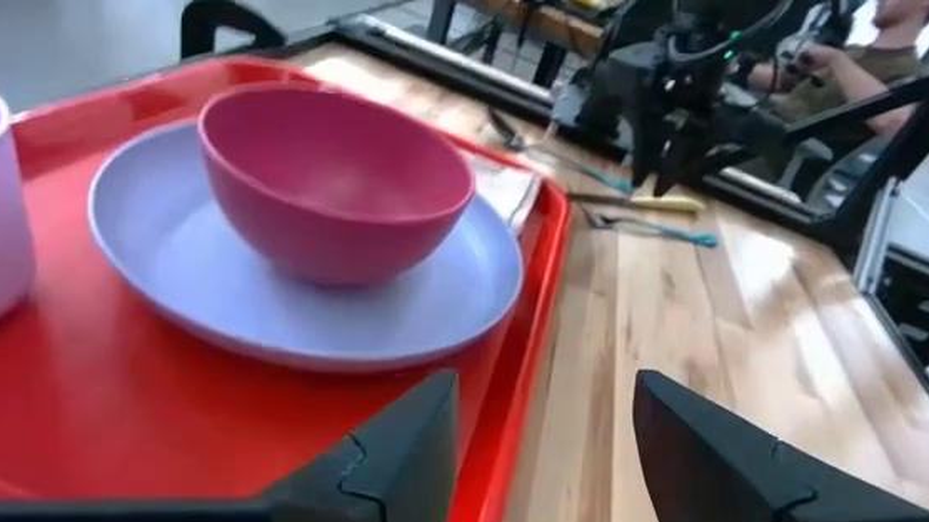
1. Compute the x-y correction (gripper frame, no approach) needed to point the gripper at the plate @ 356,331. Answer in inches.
The in-plane displacement from the gripper axis to the plate @ 356,331 amounts to 3.8 in left and 2.5 in down.
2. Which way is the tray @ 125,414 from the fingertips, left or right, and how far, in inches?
For the fingers to line up with the tray @ 125,414, the hand should shift 6.8 in left.
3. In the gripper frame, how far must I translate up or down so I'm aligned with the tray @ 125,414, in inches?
The gripper's vertical error to the tray @ 125,414, expressed in its own frame, is 2.7 in down.
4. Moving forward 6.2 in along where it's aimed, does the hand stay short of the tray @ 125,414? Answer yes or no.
No.
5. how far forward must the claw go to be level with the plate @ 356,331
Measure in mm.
Moving straight along its axis, the tool tip reaches the level of the plate @ 356,331 after 188 mm.
